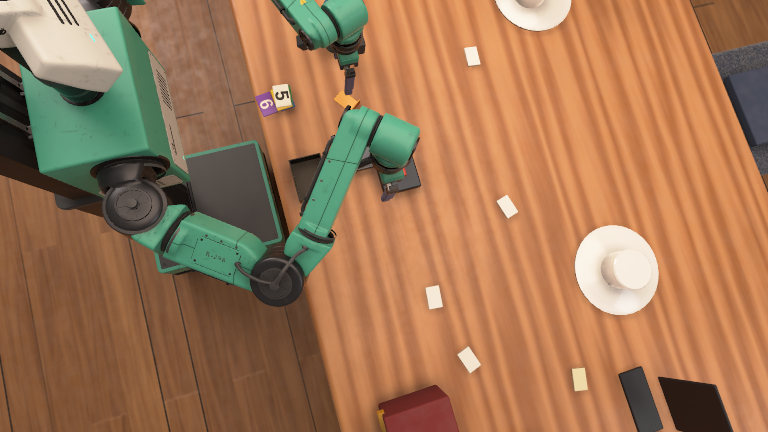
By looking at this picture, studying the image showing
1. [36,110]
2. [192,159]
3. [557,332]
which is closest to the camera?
[36,110]

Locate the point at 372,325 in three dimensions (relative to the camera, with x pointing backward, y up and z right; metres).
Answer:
(-1.068, -0.269, -0.028)

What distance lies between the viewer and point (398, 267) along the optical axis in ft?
3.606

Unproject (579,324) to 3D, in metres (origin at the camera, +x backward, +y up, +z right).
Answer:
(-1.130, -0.282, 0.507)

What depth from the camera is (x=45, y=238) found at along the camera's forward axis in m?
1.700

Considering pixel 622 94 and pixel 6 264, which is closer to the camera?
pixel 622 94

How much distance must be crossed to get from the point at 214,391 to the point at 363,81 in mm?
1305

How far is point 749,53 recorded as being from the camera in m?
1.684

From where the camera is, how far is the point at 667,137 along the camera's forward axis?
1250mm

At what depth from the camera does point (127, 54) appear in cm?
69.3

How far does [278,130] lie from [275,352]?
99.0 cm

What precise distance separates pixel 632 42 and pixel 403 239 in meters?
0.911

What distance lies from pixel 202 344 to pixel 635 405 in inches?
58.10

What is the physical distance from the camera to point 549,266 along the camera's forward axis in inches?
45.12

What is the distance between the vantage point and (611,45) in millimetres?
1278

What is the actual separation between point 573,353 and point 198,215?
37.52 inches

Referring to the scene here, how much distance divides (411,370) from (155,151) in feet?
2.435

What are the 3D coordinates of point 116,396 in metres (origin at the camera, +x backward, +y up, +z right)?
(-1.639, -0.680, -1.007)

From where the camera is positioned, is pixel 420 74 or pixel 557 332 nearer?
pixel 557 332

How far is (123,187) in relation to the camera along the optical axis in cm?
67.7

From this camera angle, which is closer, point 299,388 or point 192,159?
point 192,159

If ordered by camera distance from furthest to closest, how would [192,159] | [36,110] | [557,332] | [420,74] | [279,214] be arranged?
[279,214], [192,159], [420,74], [557,332], [36,110]

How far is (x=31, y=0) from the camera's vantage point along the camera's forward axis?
0.492 metres
